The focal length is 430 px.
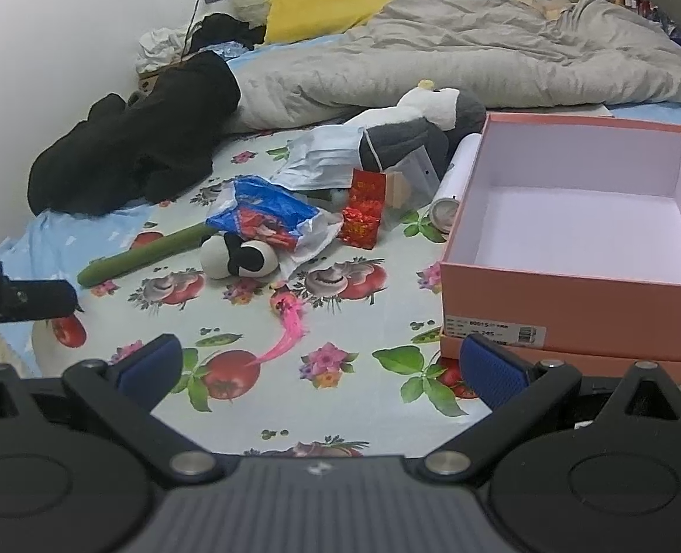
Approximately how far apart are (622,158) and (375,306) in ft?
1.359

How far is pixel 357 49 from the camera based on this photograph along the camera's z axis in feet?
3.688

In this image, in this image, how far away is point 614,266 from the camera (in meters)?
0.454

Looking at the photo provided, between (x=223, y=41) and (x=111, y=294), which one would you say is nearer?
(x=111, y=294)

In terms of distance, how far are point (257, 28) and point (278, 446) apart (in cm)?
205.1

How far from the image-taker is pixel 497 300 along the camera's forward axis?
0.348 metres

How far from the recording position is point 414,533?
46 millimetres

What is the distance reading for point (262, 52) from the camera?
1.602 meters

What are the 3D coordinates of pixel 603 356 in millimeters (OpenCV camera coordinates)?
(237, 78, 337)

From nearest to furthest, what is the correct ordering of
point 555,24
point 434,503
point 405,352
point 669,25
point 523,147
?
point 434,503 → point 405,352 → point 523,147 → point 555,24 → point 669,25

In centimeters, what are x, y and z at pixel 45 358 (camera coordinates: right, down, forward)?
(-33.4, 10.4, 41.0)

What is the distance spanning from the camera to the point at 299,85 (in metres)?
0.890

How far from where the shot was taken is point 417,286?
20.06 inches

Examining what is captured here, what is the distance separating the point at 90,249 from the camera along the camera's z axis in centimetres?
72.8

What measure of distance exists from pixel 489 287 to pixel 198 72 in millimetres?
777

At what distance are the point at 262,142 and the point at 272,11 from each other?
1.277m

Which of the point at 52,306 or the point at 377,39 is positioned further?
the point at 377,39

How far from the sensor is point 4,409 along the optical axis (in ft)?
0.228

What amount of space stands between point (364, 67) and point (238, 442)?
806 mm

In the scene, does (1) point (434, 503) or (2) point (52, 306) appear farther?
(2) point (52, 306)

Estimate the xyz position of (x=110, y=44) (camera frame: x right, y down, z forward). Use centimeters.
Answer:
(-106.9, -105.7, 159.7)

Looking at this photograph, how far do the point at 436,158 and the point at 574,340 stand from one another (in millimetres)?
391

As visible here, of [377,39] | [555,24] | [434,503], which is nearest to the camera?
[434,503]
